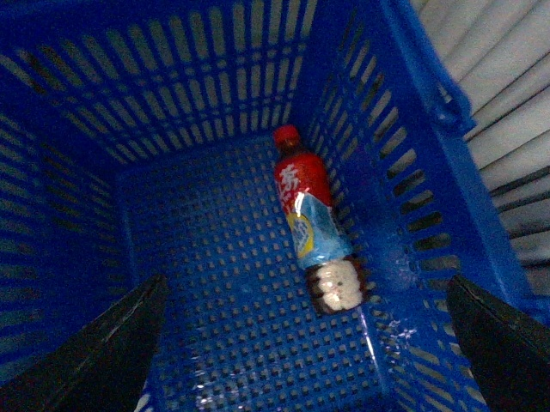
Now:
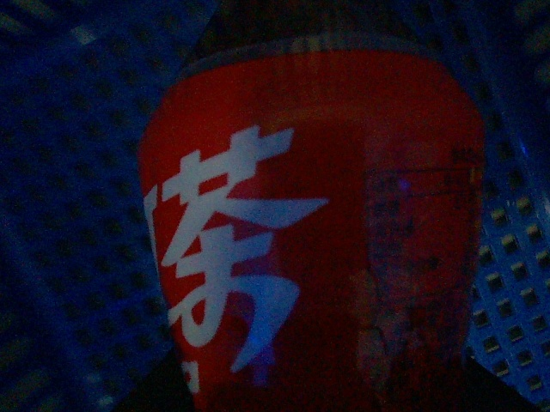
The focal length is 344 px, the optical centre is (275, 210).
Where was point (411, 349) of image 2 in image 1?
on the gripper
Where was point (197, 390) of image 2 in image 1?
on the gripper
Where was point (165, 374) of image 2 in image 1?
on the gripper
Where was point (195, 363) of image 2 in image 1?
on the gripper
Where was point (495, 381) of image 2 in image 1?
on the gripper
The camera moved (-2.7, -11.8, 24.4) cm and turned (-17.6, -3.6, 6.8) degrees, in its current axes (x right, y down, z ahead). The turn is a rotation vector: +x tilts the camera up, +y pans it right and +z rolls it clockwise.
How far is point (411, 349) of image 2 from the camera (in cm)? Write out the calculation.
In image 1: it moves with the camera, so can't triangulate
Depth by eye: about 6.1 cm
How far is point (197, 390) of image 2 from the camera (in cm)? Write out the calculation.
In image 1: it moves with the camera, so can't triangulate
Depth by eye: about 6.0 cm
